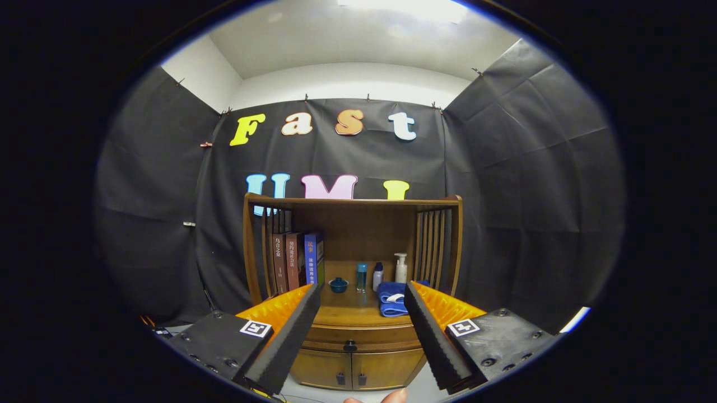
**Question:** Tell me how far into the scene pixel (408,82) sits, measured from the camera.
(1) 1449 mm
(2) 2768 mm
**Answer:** (1) 1449 mm

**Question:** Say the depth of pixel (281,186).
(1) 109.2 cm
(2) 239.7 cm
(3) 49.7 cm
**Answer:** (1) 109.2 cm

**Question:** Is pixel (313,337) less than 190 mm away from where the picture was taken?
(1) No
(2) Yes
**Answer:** (1) No

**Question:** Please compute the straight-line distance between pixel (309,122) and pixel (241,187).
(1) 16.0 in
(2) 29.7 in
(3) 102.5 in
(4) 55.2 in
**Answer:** (2) 29.7 in

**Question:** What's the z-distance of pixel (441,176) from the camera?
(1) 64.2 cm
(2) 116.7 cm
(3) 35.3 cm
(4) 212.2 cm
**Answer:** (2) 116.7 cm

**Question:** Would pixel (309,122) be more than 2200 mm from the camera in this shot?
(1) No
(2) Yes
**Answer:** (1) No

